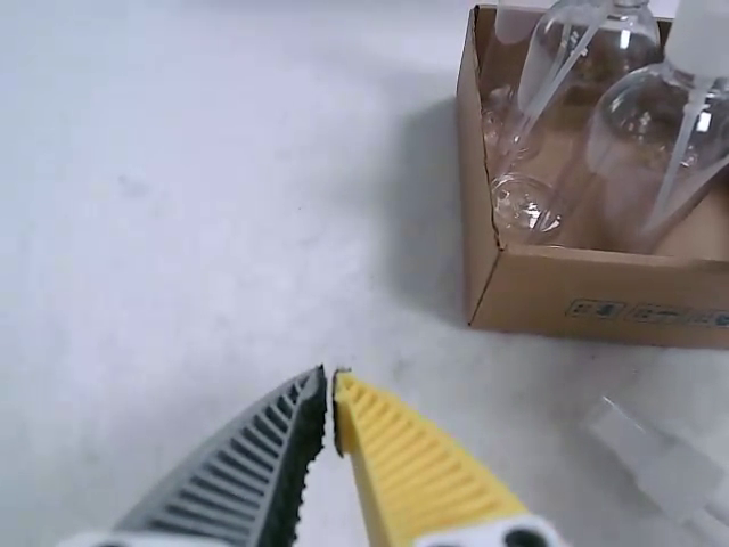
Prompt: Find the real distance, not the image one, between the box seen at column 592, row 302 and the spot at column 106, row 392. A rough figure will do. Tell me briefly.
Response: 23 centimetres or so.

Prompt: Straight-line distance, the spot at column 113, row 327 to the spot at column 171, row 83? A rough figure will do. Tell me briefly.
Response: About 19 centimetres apart.

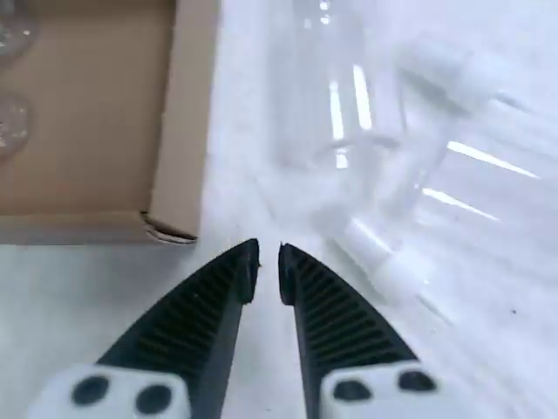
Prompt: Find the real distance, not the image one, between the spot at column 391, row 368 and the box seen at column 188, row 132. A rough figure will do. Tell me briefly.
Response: 14 centimetres or so.

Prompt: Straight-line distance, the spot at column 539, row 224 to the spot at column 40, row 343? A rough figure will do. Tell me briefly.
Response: About 24 centimetres apart.

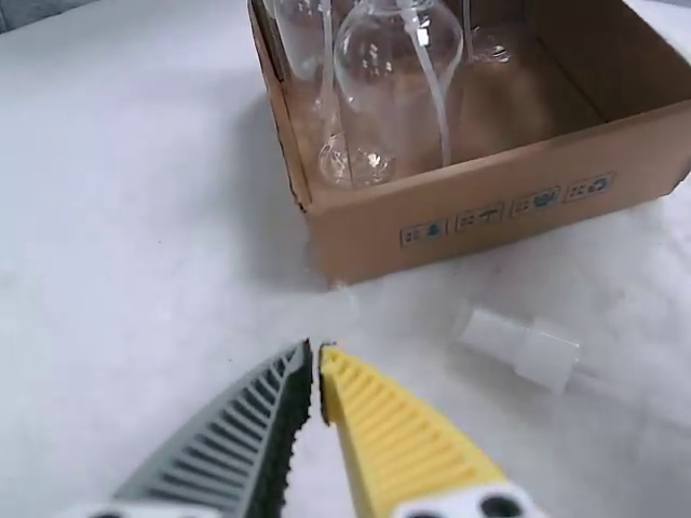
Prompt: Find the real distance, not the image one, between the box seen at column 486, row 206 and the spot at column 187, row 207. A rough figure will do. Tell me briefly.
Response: 20 centimetres or so.

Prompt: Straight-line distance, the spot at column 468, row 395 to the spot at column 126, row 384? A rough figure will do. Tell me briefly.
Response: About 18 centimetres apart.

